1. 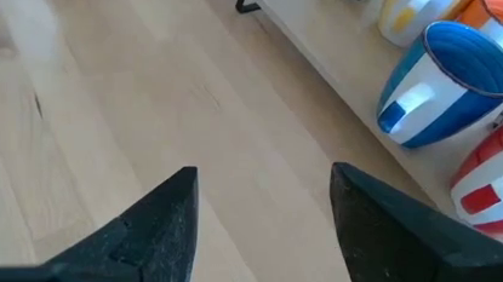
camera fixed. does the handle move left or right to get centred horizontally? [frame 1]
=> left
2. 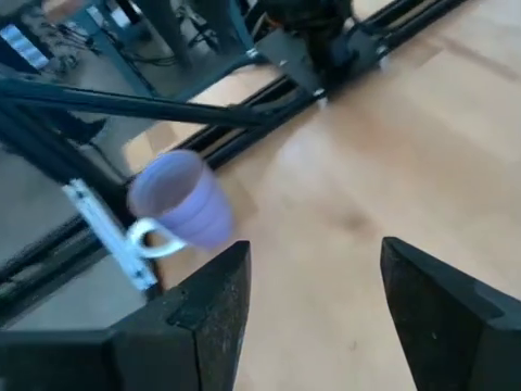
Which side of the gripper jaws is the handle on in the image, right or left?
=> left
